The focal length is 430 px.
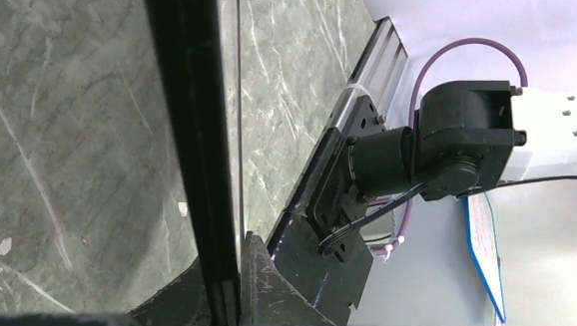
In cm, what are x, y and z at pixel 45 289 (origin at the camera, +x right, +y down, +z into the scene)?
(-11.5, 6.0, 19.2)

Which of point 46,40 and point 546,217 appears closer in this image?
point 46,40

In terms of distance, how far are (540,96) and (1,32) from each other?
37.1 centimetres

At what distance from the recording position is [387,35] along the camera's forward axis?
62.1 cm

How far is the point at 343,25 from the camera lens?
518 mm

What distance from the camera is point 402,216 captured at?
53.0 cm

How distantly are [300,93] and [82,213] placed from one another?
24.6 centimetres

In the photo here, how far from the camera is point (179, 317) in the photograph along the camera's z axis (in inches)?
2.88

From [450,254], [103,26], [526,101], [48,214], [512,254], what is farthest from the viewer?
[512,254]

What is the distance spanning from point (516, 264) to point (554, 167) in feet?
2.766

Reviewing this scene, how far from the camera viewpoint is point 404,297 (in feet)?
1.641

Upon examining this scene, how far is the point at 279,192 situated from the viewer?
1.158 ft

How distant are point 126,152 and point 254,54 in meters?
0.161

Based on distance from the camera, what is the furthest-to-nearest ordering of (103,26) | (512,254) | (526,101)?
1. (512,254)
2. (526,101)
3. (103,26)

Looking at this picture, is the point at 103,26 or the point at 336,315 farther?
the point at 336,315

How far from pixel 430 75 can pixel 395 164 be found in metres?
0.334

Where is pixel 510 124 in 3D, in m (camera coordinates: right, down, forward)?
(0.171, -0.029, 0.346)

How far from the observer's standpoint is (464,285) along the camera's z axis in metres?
0.686

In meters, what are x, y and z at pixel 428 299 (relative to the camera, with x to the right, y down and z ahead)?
(0.180, 0.177, 0.558)

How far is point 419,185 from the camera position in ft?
1.239

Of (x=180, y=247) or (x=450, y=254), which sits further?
(x=450, y=254)

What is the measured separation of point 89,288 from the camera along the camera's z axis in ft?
0.685

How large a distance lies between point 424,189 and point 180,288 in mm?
324
